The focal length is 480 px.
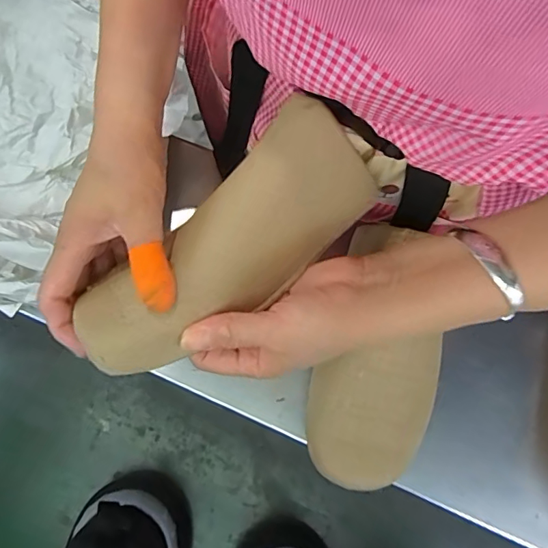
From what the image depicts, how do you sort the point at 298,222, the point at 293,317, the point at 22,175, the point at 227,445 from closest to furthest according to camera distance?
the point at 293,317 → the point at 298,222 → the point at 22,175 → the point at 227,445

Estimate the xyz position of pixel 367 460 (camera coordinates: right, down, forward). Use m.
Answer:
(0.072, 0.144, 0.385)

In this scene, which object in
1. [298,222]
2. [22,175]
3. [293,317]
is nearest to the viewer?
[293,317]

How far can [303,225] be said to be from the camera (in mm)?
306

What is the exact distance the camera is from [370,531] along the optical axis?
478 millimetres

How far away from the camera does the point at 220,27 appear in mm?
409

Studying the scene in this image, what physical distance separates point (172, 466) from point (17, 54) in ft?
1.41

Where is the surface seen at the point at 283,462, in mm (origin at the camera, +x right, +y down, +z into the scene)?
(8, 181, 478)

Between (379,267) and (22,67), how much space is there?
39.5cm

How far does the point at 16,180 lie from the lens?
16.87 inches

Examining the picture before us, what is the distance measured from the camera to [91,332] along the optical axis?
0.28 meters

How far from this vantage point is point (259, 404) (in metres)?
0.46

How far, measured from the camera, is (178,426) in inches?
18.70

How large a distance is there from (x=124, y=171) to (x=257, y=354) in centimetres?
13.5

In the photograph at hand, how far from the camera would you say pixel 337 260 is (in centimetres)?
29.4

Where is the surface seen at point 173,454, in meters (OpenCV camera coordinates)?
(-0.098, 0.172, 0.472)

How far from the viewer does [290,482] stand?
18.78 inches

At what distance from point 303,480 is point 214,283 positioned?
0.919ft

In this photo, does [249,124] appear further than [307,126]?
Yes

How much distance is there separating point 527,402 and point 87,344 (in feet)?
1.40

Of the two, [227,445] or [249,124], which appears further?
[227,445]

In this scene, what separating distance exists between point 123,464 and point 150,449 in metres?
0.03

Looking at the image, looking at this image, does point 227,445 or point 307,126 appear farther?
point 227,445
